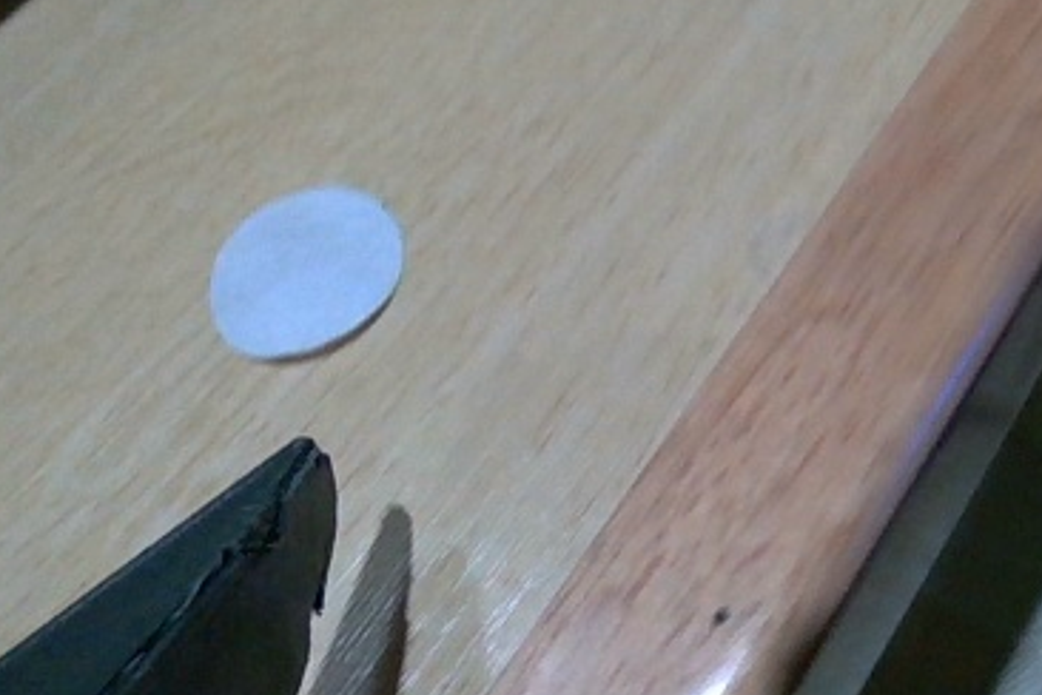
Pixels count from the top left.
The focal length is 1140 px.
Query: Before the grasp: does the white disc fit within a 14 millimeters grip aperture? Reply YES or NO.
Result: NO
